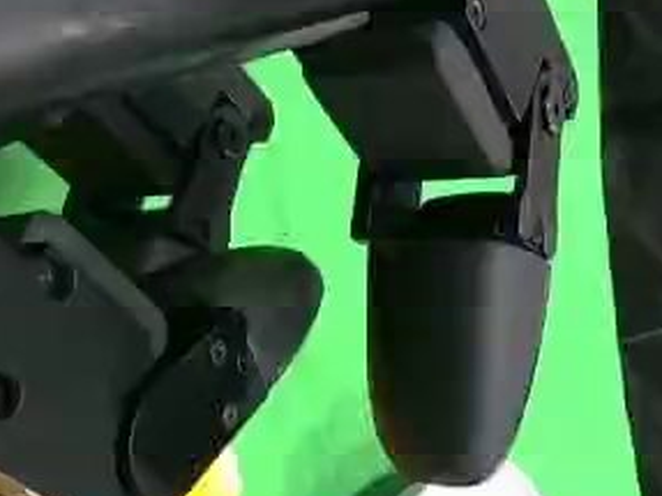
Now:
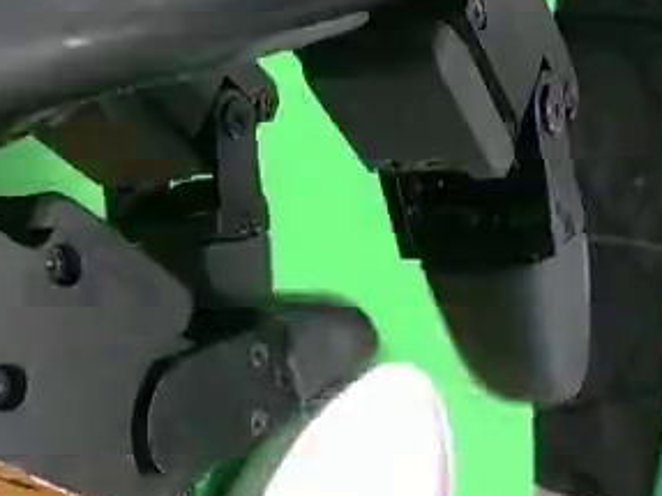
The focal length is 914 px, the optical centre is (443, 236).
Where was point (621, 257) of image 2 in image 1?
out of view
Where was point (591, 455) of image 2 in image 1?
out of view
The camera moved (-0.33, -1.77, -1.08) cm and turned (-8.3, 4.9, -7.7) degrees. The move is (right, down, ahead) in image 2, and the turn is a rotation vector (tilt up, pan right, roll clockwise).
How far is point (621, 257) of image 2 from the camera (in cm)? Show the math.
Match in image 1: out of view, so can't triangulate
Estimated depth: about 101.1 cm
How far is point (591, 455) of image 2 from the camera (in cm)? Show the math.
Match in image 1: out of view, so can't triangulate
Estimated depth: about 112.2 cm
